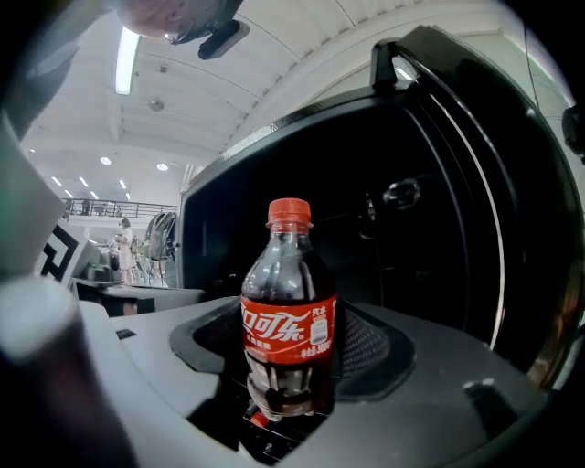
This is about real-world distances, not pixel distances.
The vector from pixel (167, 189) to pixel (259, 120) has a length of 6.64 meters.
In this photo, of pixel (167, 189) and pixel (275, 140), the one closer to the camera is pixel (275, 140).
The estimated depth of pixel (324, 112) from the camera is 0.12 meters.
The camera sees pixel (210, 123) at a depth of 1.68 meters.
